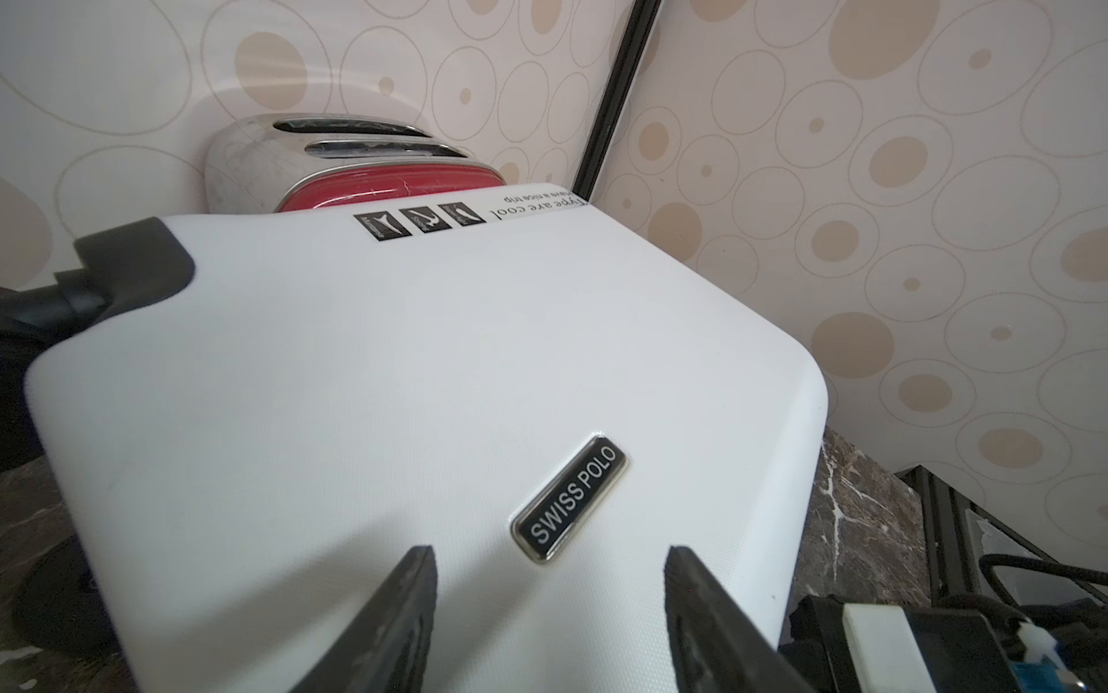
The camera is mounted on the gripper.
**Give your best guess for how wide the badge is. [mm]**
14

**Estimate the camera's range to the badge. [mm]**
133

